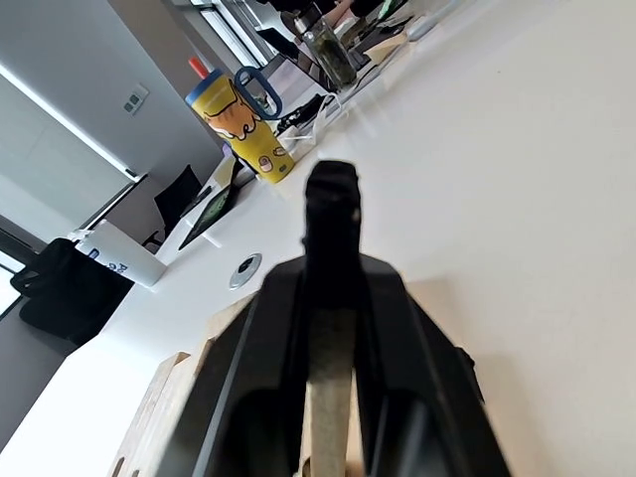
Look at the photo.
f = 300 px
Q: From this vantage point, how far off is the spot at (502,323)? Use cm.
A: 14.4
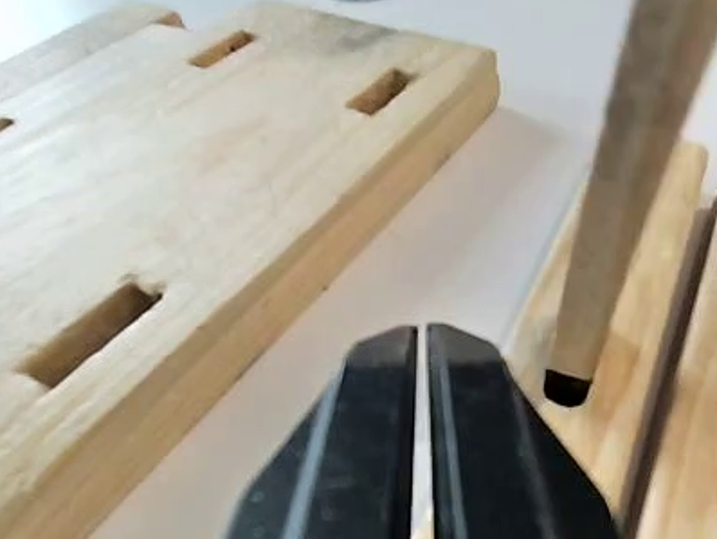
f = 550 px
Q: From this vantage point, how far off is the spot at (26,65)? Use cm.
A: 26.8
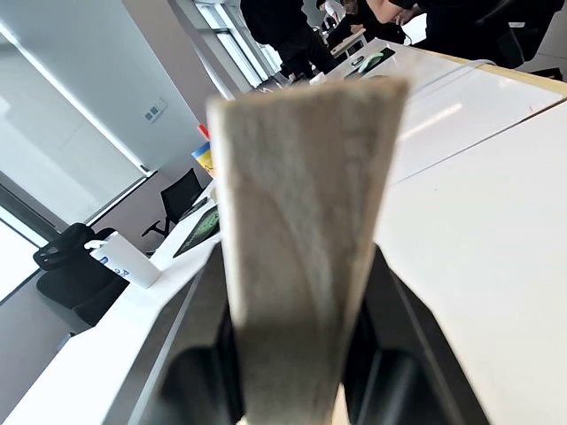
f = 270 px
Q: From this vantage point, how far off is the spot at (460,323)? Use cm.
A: 20.4
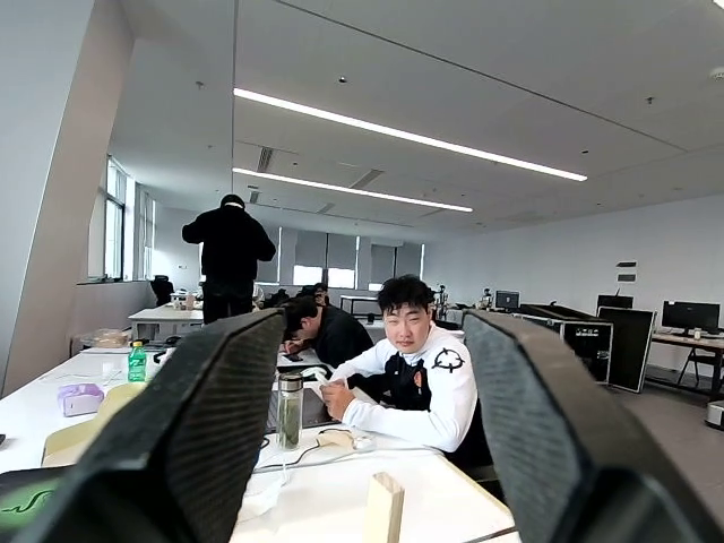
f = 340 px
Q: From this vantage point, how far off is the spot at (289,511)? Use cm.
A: 62.8
